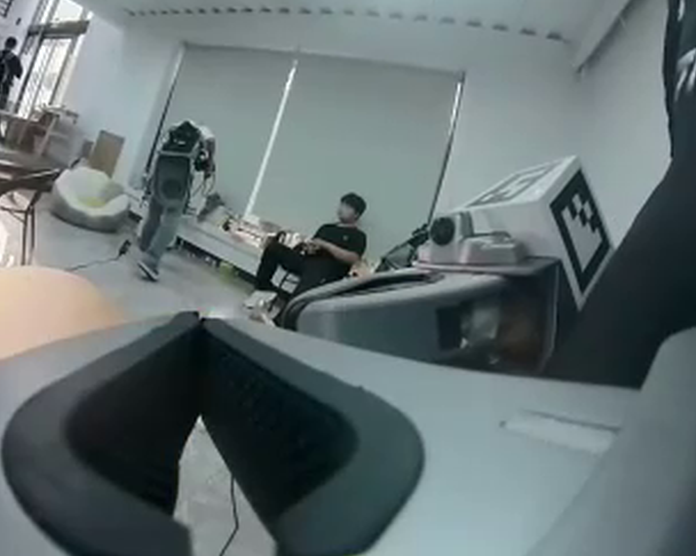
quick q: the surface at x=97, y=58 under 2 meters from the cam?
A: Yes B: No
B
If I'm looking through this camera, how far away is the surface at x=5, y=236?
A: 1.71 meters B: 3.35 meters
A
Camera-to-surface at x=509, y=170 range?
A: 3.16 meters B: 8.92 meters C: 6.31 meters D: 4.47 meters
A
